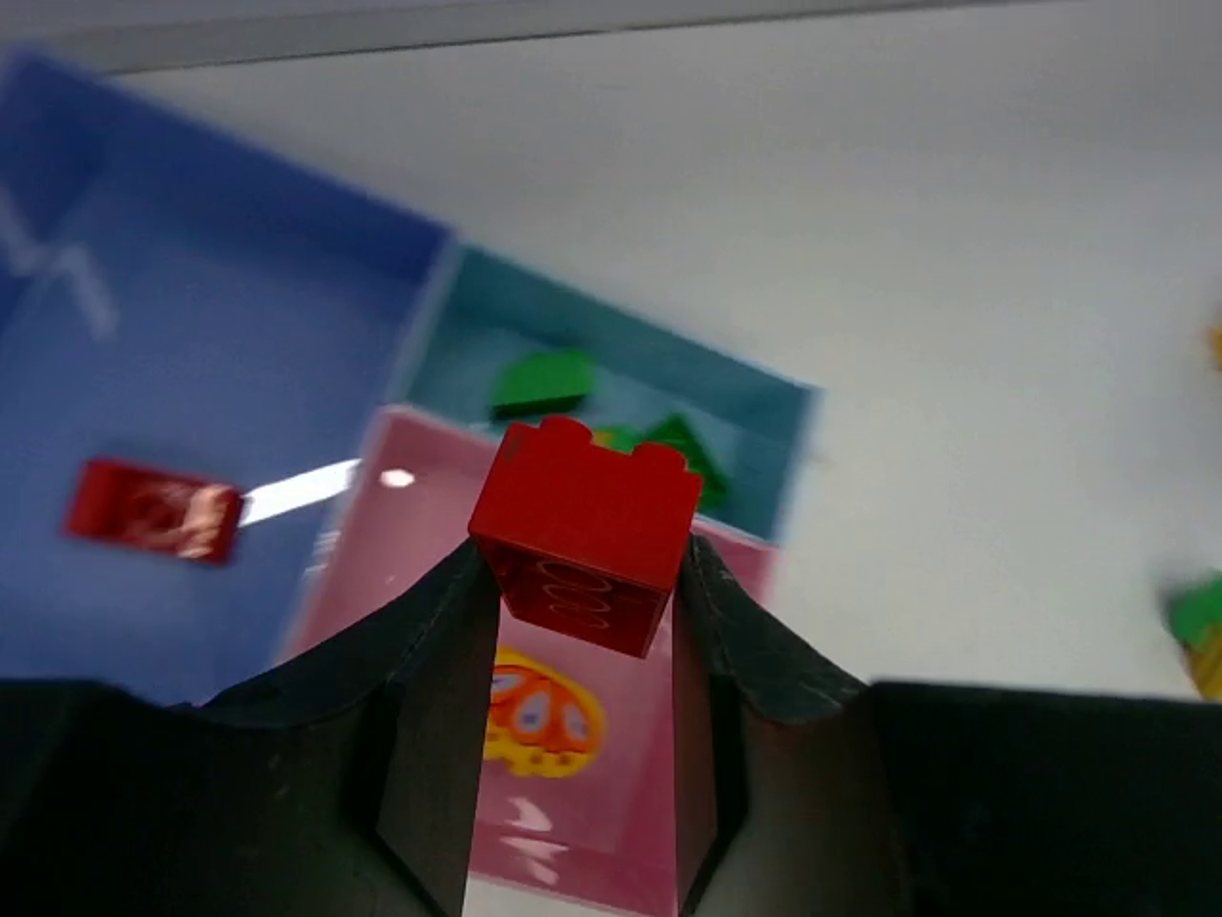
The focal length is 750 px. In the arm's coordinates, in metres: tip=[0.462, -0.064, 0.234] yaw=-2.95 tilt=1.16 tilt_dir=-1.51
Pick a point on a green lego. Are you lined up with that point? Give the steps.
Green lego: at (554, 381)
Going straight down, the gripper lands at: (576, 555)
Offset right in the image ≈ 0.031 m (as if seen from straight overhead; perspective puts the point's pixel left of the landing spot)
Offset up in the image ≈ 0.100 m
Image right, in the arm's axes = (cos(yaw), sin(yaw)) = (cos(-2.95), sin(-2.95)) = (-0.982, -0.190)
Image up, in the arm's axes = (-sin(yaw), cos(yaw)) = (0.190, -0.982)
Move = offset right · image right + offset up · image up = 0.031 · (-0.982, -0.190) + 0.100 · (0.190, -0.982) = (-0.011, -0.104) m
New position = tip + move = (0.462, -0.064) + (-0.011, -0.104) = (0.451, -0.168) m
Length of the move = √((-0.011)² + (-0.104)²) = 0.105 m
Lined up (within 0.02 m)? 0.105 ≥ 0.02, so no
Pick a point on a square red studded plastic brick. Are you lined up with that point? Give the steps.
Square red studded plastic brick: at (579, 526)
Going straight down, the gripper lands at: (576, 555)
Offset right in the image ≈ -0.011 m
Offset up in the image ≈ -0.002 m
Image right, in the arm's axes = (cos(yaw), sin(yaw)) = (cos(-2.95), sin(-2.95)) = (-0.982, -0.190)
Image up, in the arm's axes = (-sin(yaw), cos(yaw)) = (0.190, -0.982)
Move = offset right · image right + offset up · image up = -0.011 · (-0.982, -0.190) + (-0.002) · (0.190, -0.982) = (0.010, 0.004) m
New position = tip + move = (0.462, -0.064) + (0.010, 0.004) = (0.472, -0.060) m
Length of the move = √(0.010² + 0.004²) = 0.011 m
Lined up (within 0.02 m)? 0.011 < 0.02, so yes
